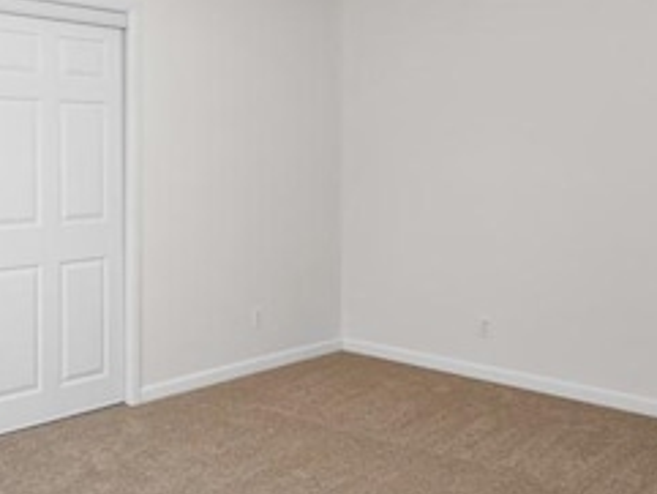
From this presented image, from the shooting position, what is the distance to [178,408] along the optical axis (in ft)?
14.2

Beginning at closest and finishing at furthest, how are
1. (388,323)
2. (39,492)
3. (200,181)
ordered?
(39,492), (200,181), (388,323)

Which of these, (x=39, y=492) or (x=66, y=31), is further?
(x=66, y=31)

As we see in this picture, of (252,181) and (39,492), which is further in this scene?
(252,181)

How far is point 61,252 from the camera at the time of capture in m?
4.00

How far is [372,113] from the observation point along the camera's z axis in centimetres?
553

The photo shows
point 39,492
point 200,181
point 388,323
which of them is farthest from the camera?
point 388,323

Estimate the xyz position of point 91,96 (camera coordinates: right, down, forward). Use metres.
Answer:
(-1.22, -0.77, 4.05)

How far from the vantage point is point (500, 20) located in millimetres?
4980

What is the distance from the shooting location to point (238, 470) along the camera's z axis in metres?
3.54

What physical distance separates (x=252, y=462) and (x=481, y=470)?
0.95m

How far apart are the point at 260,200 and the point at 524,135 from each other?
155cm

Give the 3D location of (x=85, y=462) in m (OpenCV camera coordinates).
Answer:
(-1.05, 0.93, 3.51)

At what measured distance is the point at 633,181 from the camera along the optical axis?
4.68 metres

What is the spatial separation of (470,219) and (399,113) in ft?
2.64

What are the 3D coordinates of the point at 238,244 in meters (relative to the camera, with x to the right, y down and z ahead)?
(-0.55, -0.02, 4.94)

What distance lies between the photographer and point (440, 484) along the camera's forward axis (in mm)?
3568

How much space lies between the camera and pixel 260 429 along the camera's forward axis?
407 centimetres

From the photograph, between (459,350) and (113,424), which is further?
(459,350)

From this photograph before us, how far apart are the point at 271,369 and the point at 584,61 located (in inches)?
98.1

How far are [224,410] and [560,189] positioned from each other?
2203 mm

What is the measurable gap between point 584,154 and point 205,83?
6.84 feet

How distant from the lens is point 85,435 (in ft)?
12.6
